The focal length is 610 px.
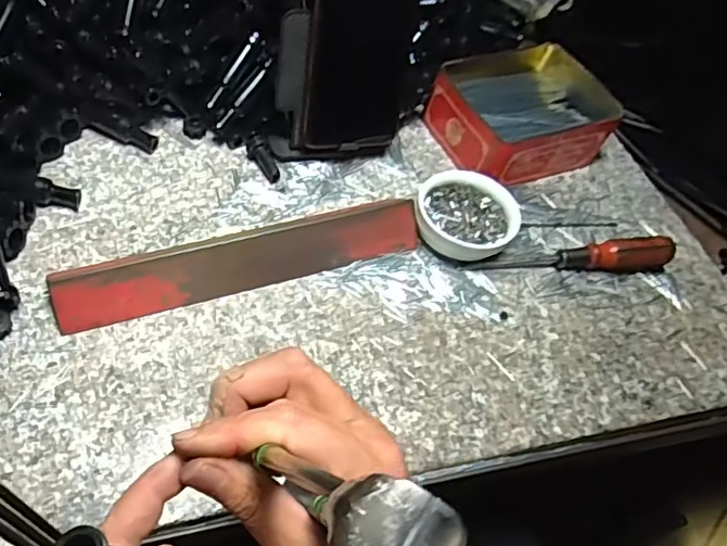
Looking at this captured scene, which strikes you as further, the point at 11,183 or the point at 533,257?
the point at 533,257

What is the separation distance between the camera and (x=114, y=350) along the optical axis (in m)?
0.36

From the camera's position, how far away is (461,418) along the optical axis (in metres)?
0.40

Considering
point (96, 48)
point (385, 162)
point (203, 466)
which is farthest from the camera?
point (385, 162)

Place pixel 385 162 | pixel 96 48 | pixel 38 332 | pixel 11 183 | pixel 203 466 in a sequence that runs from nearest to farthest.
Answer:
pixel 203 466, pixel 38 332, pixel 11 183, pixel 96 48, pixel 385 162

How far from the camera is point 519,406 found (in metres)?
0.41

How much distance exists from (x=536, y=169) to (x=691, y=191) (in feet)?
0.52

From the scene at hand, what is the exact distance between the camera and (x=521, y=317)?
18.11 inches

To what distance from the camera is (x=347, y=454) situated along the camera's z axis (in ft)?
0.70

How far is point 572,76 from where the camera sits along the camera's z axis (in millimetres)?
592

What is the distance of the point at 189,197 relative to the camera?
1.483ft

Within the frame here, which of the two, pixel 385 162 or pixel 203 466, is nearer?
pixel 203 466

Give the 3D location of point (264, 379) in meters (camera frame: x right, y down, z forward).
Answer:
(-0.037, 0.040, 0.222)

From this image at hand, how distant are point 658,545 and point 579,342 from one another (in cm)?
36.2

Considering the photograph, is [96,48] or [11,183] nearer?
[11,183]

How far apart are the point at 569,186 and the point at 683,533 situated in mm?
374

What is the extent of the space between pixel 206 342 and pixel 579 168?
364 millimetres

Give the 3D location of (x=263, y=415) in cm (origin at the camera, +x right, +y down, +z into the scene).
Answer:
(-3.6, 5.1, 21.2)

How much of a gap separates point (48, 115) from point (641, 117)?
0.53 meters

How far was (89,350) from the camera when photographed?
354 mm

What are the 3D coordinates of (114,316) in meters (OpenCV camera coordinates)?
(-0.160, 0.027, 0.369)

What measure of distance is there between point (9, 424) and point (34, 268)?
115 mm

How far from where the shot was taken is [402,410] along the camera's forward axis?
0.39m
